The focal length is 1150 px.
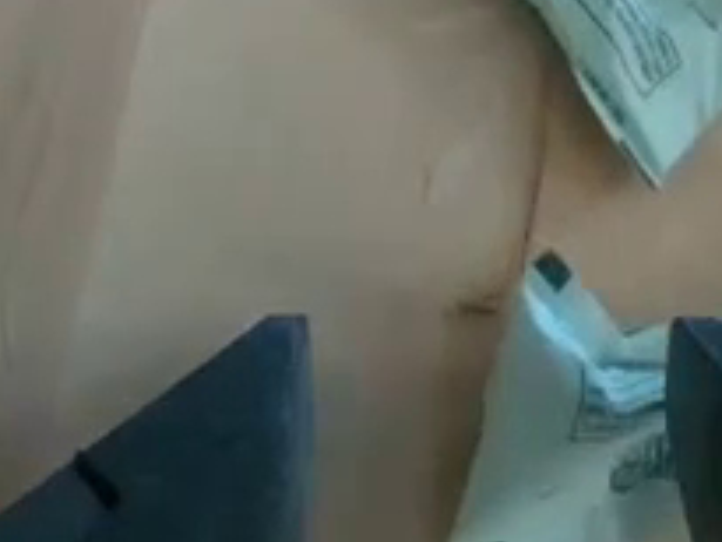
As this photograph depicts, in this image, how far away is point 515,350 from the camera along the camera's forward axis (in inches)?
4.44

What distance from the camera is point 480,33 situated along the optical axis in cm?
12.7

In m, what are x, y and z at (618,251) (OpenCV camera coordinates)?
(0.029, -0.002, 0.127)

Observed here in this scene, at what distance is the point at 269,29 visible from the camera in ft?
0.39

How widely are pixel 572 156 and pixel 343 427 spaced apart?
1.61 inches

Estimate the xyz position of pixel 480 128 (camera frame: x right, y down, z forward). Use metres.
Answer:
(0.013, -0.016, 0.125)

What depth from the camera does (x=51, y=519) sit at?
2.73 inches

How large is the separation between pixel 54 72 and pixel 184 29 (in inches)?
0.54

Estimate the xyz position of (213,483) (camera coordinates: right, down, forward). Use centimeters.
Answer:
(-0.9, 1.3, 7.4)

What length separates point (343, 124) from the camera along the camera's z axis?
0.392 feet

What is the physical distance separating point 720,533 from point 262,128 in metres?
0.06

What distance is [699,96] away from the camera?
5.20 inches

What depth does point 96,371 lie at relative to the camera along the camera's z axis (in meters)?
0.11

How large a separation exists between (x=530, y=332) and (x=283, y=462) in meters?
0.03

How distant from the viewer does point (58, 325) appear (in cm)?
10.5

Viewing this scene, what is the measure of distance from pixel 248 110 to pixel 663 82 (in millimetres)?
48

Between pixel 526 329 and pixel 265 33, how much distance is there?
0.04 metres

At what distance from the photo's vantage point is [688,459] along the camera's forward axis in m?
0.10
